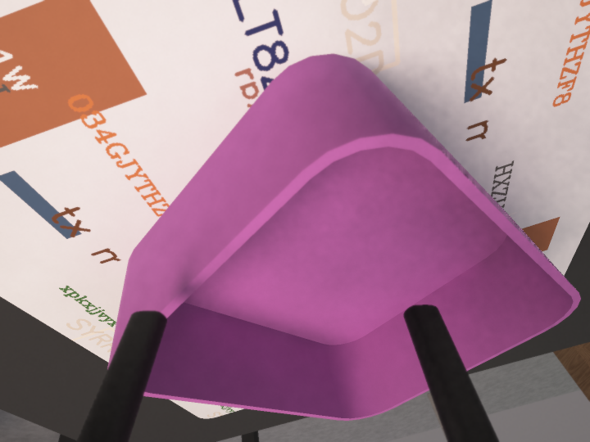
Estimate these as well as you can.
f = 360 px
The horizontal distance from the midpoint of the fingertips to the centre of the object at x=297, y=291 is 3.9 in.
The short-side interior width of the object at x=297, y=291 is 7.7 in.
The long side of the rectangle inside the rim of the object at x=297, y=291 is 9.1 in.
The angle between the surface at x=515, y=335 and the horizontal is 90°.
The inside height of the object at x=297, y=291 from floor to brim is 2.7 in.
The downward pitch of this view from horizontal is 45°.
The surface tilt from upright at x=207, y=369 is 0°.
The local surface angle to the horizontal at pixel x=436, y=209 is 0°.
